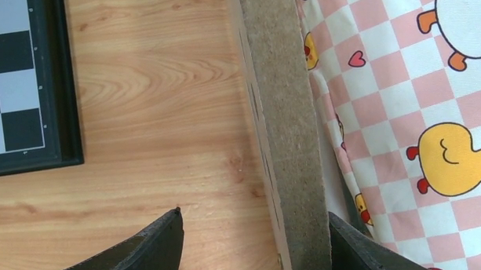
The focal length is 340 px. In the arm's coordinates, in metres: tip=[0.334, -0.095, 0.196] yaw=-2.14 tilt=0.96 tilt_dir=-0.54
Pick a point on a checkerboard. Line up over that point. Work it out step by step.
Checkerboard: at (390, 96)
Spot straight below the gripper: (258, 208)
Gap right in the image ≈ 0.071 m
Gap up in the image ≈ 0.063 m
Image right, in the arm's axes = (cos(yaw), sin(yaw)) = (cos(-2.14), sin(-2.14)) = (-0.539, -0.842)
Image up, in the arm's axes = (-sin(yaw), cos(yaw)) = (0.842, -0.539)
Move = gap right × image right + gap up × image up = 0.071 × (-0.539, -0.842) + 0.063 × (0.842, -0.539) = (0.015, -0.094) m
Goal = tip + move = (0.334, -0.095) + (0.015, -0.094) = (0.349, -0.189) m
Length of the move = √(0.015² + (-0.094)²) = 0.095 m
Lined up to begin with (within 0.02 m)? 0.095 ≥ 0.02, so no
